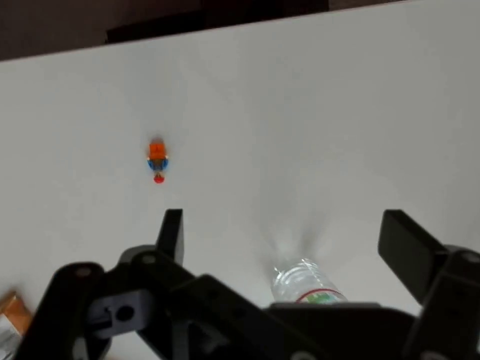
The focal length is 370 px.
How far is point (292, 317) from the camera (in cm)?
9.1
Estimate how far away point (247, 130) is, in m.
0.420
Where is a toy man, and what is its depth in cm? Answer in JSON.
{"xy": [157, 160], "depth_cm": 41.1}
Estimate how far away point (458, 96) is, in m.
0.419
